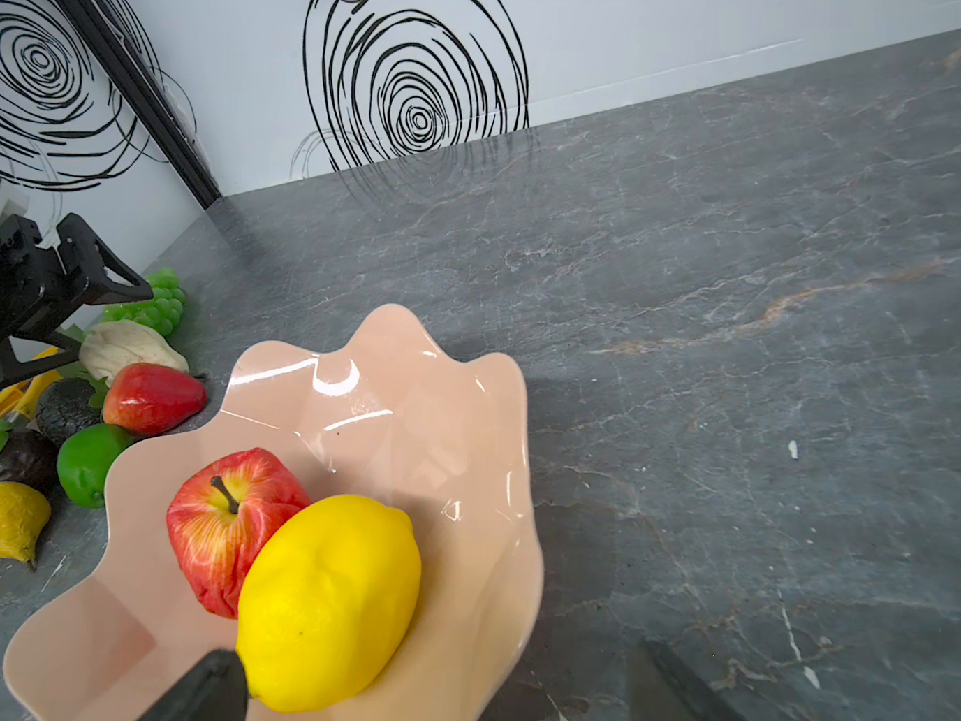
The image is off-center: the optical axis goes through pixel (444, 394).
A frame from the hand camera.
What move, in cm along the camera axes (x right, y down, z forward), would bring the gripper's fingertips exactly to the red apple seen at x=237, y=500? (-9.0, -0.7, 12.4)
